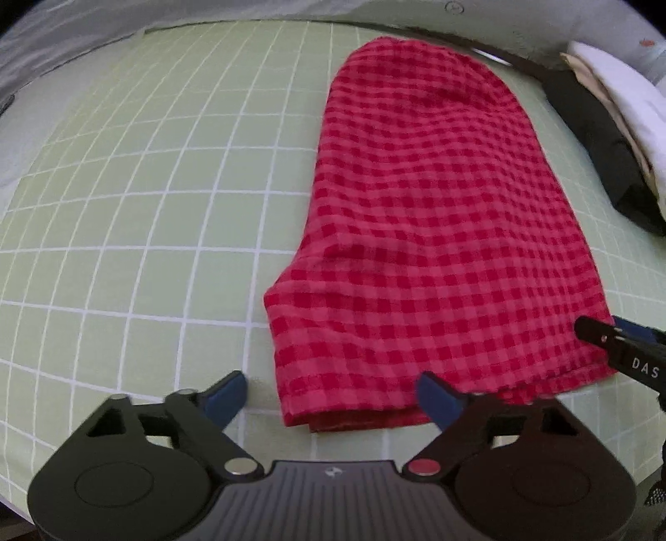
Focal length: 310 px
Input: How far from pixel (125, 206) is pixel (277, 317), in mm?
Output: 148 mm
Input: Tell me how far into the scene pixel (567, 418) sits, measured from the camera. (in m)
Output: 0.071 m
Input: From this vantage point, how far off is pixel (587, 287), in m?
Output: 0.201 m
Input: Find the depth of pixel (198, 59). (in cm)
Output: 26.5 cm
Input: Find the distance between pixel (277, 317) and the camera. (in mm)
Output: 149 mm
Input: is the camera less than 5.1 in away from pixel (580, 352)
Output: nope
